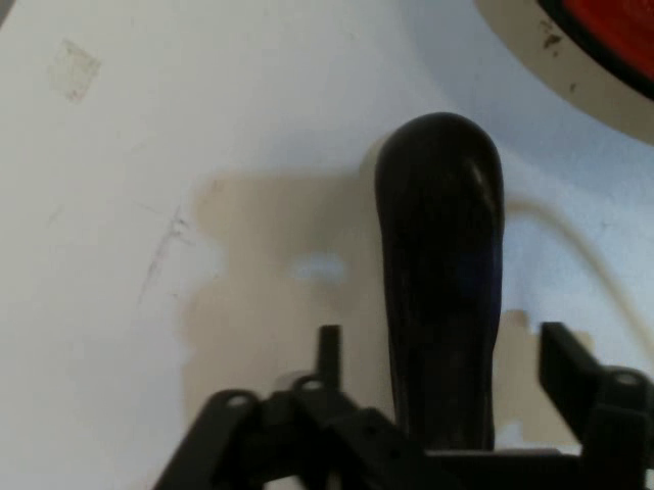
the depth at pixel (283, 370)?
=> About 24.1 centimetres.
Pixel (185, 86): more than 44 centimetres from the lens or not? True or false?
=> False.
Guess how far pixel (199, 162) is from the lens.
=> About 24.6 centimetres.
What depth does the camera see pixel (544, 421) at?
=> About 22.6 centimetres.
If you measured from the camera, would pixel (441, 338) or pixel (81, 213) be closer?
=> Pixel (441, 338).
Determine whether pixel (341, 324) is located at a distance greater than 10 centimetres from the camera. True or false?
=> True.
